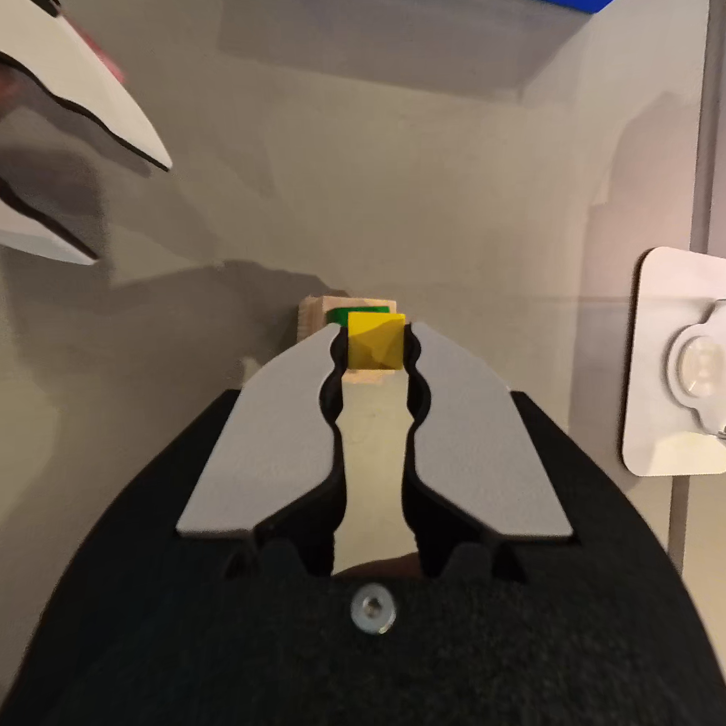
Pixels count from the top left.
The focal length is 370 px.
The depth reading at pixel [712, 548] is 39 centimetres.
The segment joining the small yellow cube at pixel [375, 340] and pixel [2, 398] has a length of 24 centimetres.
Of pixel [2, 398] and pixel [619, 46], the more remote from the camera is pixel [619, 46].
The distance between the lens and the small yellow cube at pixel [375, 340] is 13 centimetres.
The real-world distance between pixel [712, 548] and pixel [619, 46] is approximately 52 centimetres.
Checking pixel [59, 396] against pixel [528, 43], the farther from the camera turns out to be pixel [528, 43].
